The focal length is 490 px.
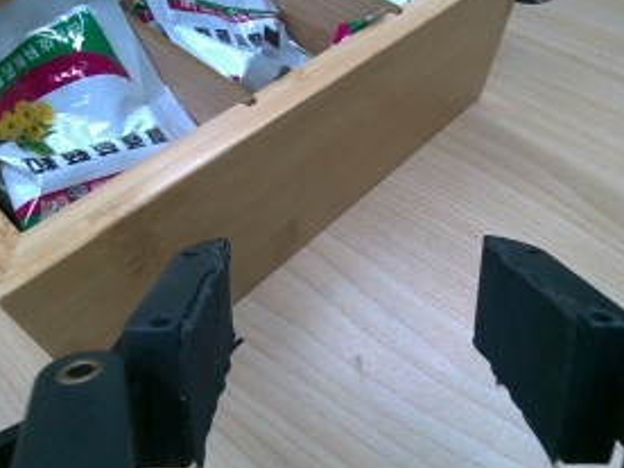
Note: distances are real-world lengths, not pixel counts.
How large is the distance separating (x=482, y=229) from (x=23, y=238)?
0.555ft

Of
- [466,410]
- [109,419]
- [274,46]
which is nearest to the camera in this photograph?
[109,419]

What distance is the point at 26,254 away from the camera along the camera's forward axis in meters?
0.107

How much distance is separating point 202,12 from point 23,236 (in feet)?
0.347

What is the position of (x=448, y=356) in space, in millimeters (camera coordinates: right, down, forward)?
(48, 43, 174)

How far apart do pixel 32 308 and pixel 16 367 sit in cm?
7.5

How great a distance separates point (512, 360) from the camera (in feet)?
0.285

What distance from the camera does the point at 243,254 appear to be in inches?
6.58

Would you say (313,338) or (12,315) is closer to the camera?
(12,315)

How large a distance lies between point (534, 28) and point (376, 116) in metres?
0.190

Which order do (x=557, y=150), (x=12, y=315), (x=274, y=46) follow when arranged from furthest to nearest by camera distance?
(x=557, y=150), (x=274, y=46), (x=12, y=315)

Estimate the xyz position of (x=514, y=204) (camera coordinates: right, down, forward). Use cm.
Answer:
(9.0, -1.3, 21.7)

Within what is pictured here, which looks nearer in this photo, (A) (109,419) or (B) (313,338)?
(A) (109,419)

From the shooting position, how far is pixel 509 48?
0.291 meters

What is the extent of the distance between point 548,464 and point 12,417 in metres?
0.171

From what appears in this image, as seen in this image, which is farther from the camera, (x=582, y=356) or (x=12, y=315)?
(x=12, y=315)

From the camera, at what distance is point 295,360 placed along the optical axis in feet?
0.563

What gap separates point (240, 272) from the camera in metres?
0.173

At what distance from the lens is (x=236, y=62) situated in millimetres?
160

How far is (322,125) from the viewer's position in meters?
0.157

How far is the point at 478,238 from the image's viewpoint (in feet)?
0.675

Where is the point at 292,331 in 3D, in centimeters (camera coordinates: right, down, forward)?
(-0.7, 3.5, 17.8)

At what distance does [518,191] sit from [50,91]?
0.189 meters
